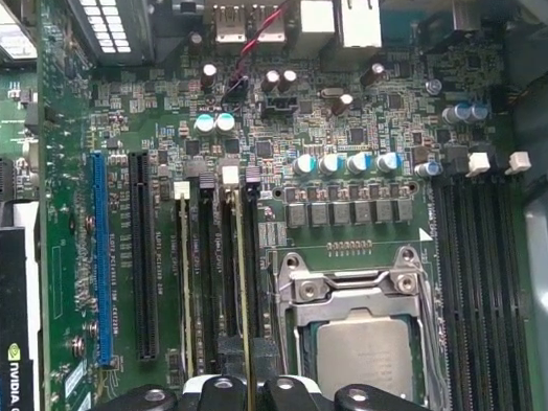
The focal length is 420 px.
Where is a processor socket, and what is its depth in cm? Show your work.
Location: (362, 354)
Endpoints: (316, 354), (411, 354)
Size in pixels = 411 - 316 = 95 px
Real size ≈ 4.4 cm
Depth = focal length * real size / size in pixels = 420 * 4.4 / 95 = 19.5 cm
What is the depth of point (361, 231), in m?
0.196
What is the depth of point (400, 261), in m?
0.195
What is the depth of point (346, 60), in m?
0.188
